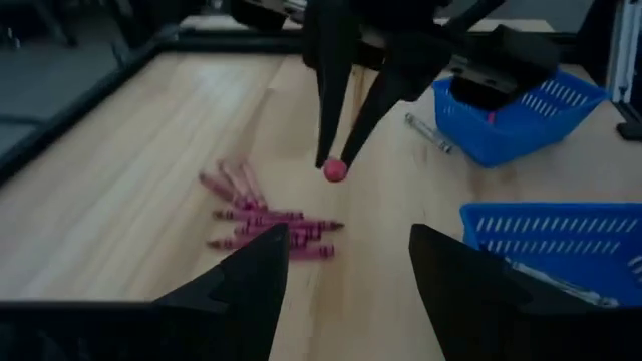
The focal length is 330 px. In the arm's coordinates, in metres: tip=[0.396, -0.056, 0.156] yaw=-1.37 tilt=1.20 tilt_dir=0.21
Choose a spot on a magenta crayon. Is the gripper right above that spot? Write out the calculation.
Magenta crayon: pixel (315, 252)
Going straight down, the gripper lands: below the picture
Error right in the picture ~ -0.020 m
Error up in the picture ~ 0.105 m
Picture right, in the arm's axes = (cos(yaw), sin(yaw)) = (cos(-1.37), sin(-1.37)) = (0.199, -0.980)
Picture up, in the arm's axes = (-sin(yaw), cos(yaw)) = (0.980, 0.199)
Move = error right * picture right + error up * picture up = -0.020 * (0.199, -0.980) + 0.105 * (0.980, 0.199) = (0.099, 0.040) m
New position = tip + move = (0.396, -0.056) + (0.099, 0.040) = (0.495, -0.016) m
Length of the move = sqrt(0.099**2 + 0.040**2) = 0.107 m
Lined up (within 0.02 m)? 0.107 >= 0.02, so no
